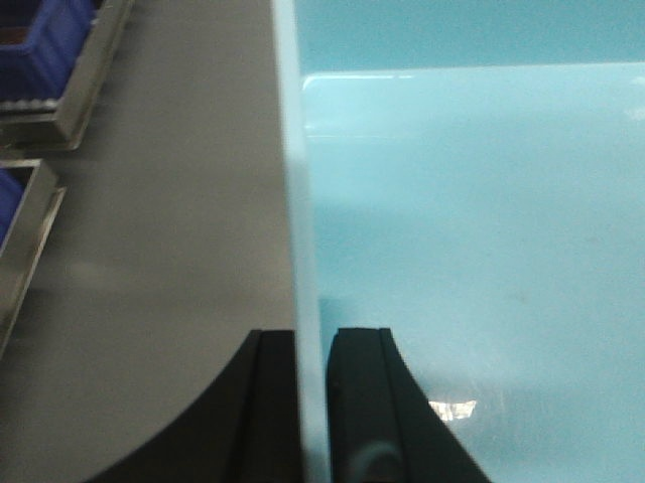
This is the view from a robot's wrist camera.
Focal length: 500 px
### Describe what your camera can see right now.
A large, smooth, light blue container or tray fills the right side of the view, with its pale rim running down the middle. To the left is a plain grey-brown surface, with parts of dark blue containers in metal-edged frames at the far left. Two dark gripper fingers reach in from the bottom, one on either side of the rim.

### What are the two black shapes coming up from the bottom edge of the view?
Your gripper's fingers

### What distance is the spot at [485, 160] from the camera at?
Around 195 millimetres.

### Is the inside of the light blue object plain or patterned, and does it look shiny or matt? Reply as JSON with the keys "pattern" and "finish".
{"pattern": "plain", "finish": "shiny"}

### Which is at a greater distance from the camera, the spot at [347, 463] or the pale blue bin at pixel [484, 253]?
The pale blue bin at pixel [484, 253].

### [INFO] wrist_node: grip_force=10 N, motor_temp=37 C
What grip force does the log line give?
10 N

